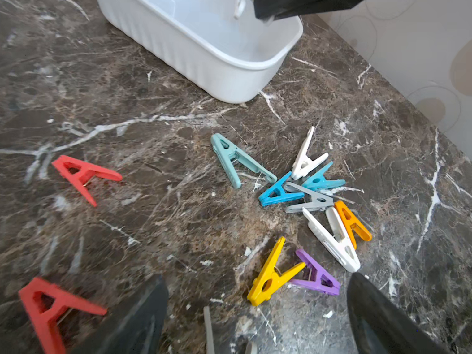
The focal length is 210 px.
Imagine arms parked at each side of the frame. Which arm, left or right, would need to stretch more to reach the purple clothespin at (321, 282)?
A. left
B. right
A. left
Would a leftward sideways sweep of the gripper, in the camera's view, be the direction that could clip the grey clothespin at (321, 201)?
A. no
B. yes
A. no
After mirroring the image left-to-right, on which side of the gripper, right or left, would the purple clothespin at (321, 282) sit?
A. right
B. left
B. left
